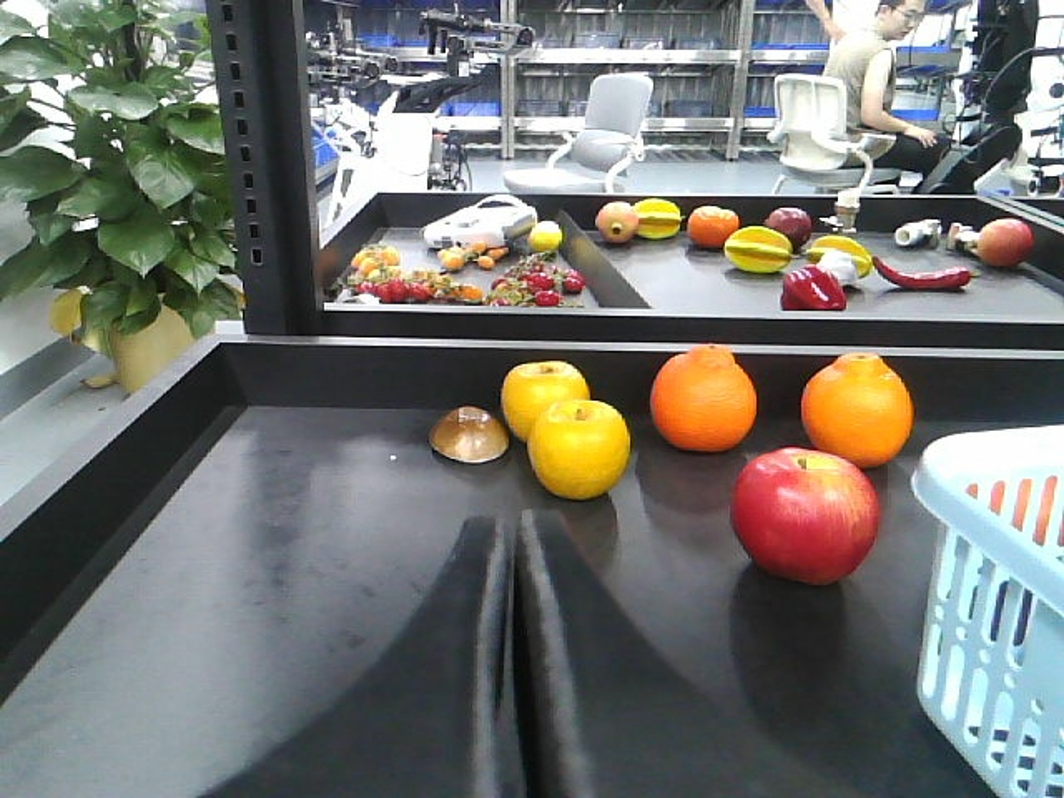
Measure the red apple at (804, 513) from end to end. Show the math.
Actual size ≈ 8.9 cm
Endpoints: (788, 577), (820, 453)
Size in pixels = √((820 − 788)² + (577 − 453)²) = 128 px
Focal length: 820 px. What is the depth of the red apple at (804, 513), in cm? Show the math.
Depth = focal length × actual size ÷ size in pixels = 820 × 8.9 ÷ 128 = 57.0 cm
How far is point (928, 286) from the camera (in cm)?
123.5
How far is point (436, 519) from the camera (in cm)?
64.1
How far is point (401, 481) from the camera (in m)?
0.698
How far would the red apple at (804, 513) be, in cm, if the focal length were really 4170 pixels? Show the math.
Depth = focal length × actual size ÷ size in pixels = 4170 × 8.9 ÷ 128 = 289.9 cm
